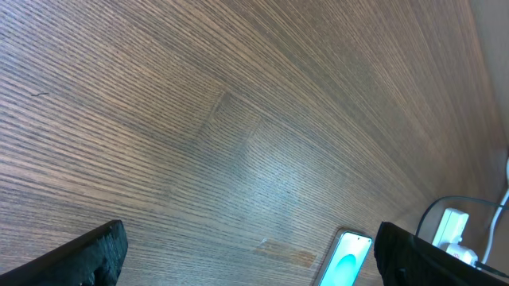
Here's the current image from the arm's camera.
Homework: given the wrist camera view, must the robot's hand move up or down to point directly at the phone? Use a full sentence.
Seen from the hand camera, aiming at the phone calls for a shift down.
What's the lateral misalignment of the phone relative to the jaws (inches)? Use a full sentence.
Centering the tool tip on the phone calls for a sideways translation of 3.9 in to the right.
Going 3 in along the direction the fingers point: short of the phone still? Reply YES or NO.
YES
